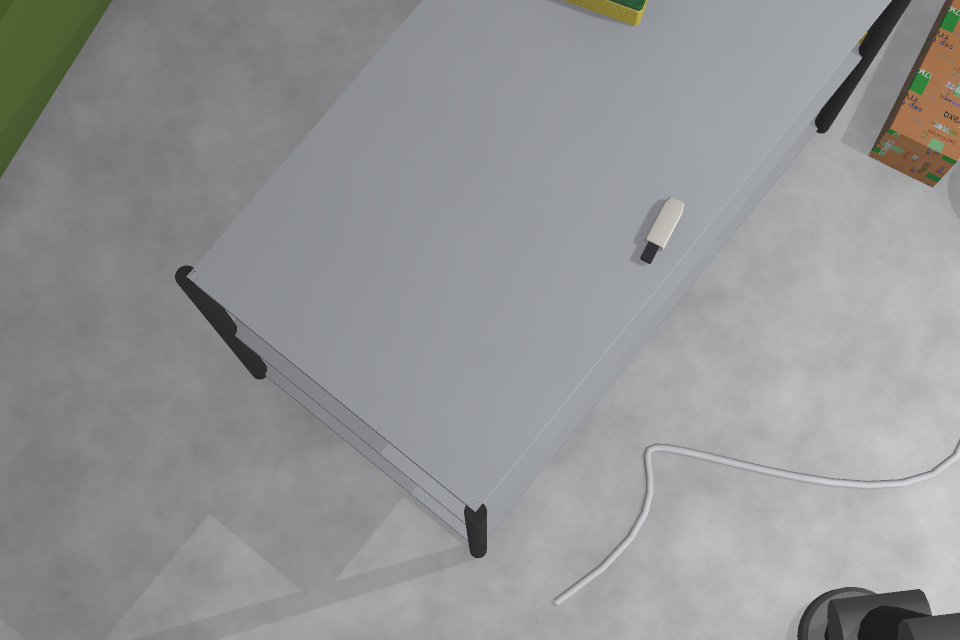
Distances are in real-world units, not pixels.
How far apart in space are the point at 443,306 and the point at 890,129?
53.5 centimetres

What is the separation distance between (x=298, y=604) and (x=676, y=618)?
1.051 ft

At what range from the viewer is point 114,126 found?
1729 millimetres

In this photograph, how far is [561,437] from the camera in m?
1.669

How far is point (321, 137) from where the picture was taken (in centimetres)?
129.2

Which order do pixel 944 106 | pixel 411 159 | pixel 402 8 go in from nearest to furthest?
1. pixel 411 159
2. pixel 944 106
3. pixel 402 8

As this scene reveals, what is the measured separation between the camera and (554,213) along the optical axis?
1.283 meters

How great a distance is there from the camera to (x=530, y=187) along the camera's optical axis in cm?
128.6

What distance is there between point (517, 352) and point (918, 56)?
63.8 centimetres

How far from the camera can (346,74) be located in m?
1.736

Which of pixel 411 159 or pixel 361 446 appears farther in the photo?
pixel 361 446

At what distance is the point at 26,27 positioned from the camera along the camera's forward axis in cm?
159.8

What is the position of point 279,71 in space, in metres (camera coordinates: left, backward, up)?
(0.178, -1.737, 0.221)

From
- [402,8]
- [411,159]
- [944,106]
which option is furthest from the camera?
[402,8]

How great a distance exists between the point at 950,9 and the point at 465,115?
1.814 feet

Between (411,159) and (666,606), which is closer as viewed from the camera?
(411,159)

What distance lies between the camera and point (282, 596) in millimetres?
1657

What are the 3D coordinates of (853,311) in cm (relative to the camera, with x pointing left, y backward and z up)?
(-32.5, -169.8, 0.7)

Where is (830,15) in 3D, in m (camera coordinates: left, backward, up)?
(-0.234, -1.306, 0.203)

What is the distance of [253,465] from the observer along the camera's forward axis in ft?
5.500

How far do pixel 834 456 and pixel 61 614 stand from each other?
0.672 metres

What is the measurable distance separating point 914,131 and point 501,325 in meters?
0.526
